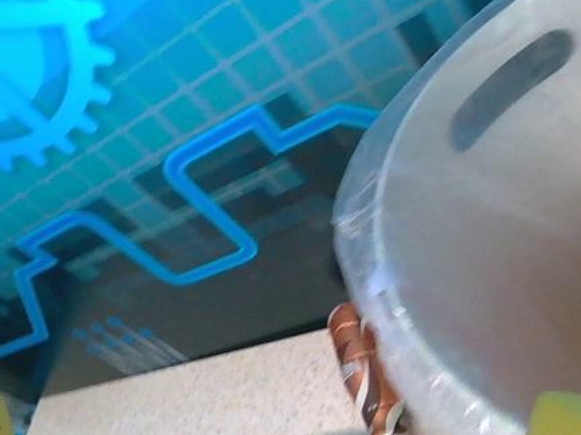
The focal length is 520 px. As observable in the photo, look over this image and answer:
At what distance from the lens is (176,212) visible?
0.499 meters

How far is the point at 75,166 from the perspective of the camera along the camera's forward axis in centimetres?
46.3

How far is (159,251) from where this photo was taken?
0.546 metres

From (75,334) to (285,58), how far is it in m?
0.515

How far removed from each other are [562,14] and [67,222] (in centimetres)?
45.5

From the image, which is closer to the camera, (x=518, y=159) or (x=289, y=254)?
(x=518, y=159)

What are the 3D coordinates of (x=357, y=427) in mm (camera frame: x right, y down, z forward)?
(66, 210, 522)

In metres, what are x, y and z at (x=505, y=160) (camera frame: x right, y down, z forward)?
(0.131, -0.035, 0.327)

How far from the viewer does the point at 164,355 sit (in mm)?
722

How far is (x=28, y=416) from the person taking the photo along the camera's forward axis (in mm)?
907

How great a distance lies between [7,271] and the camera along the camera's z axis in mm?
595

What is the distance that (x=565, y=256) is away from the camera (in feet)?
1.145

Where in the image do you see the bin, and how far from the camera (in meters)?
(385, 326), 0.216 meters

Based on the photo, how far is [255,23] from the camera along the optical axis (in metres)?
0.353

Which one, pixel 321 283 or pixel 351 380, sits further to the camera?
pixel 321 283

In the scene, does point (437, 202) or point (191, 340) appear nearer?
point (437, 202)

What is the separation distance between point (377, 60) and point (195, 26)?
0.419 ft

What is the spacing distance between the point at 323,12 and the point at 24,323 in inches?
22.99
